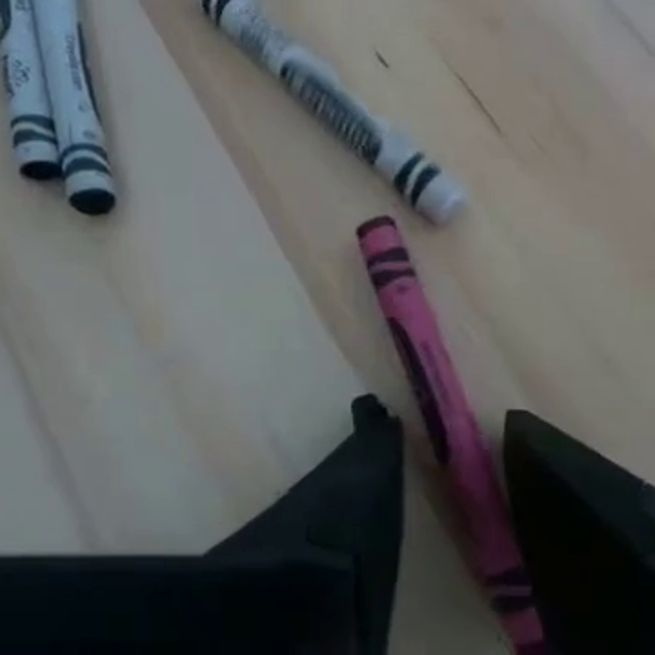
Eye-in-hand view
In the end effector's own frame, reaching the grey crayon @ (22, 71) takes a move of 9 cm to the left, 6 cm up and 3 cm forward.
